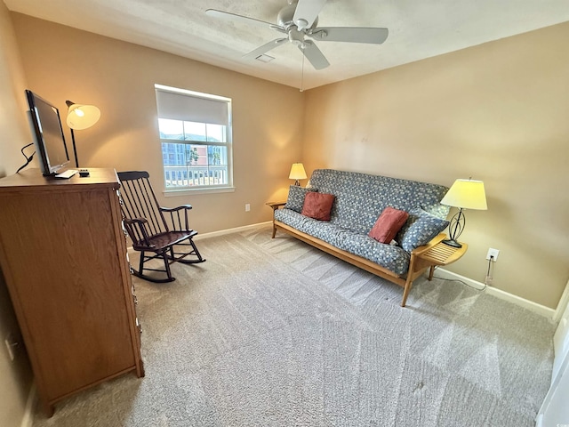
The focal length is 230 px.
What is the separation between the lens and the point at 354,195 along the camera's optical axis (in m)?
3.06

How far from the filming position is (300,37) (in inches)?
65.6

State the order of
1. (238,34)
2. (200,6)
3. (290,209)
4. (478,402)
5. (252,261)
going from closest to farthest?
(478,402), (200,6), (238,34), (252,261), (290,209)

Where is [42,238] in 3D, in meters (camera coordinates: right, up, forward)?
(-1.06, -0.11, 1.00)

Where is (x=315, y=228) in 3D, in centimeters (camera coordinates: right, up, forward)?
(38, -18, 281)

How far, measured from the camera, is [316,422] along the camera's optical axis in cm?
114

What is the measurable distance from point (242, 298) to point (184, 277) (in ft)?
2.31

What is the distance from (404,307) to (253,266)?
1573 mm

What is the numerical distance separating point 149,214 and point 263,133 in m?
2.01

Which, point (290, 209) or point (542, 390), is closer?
point (542, 390)

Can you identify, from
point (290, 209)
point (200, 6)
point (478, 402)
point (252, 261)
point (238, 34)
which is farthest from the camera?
point (290, 209)

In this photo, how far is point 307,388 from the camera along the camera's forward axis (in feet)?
4.30

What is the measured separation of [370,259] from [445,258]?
62 cm

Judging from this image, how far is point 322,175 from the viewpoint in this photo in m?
3.50

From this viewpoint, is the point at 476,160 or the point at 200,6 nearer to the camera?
the point at 200,6

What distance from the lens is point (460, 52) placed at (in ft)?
7.39

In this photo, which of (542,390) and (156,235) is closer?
(542,390)

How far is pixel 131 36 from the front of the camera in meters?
2.28

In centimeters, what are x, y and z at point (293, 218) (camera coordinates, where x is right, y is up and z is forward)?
(13, -7, 309)

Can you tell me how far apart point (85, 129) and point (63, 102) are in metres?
0.27

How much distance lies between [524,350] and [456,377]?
2.30 ft

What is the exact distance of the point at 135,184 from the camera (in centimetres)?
270

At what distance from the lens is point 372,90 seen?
302 centimetres
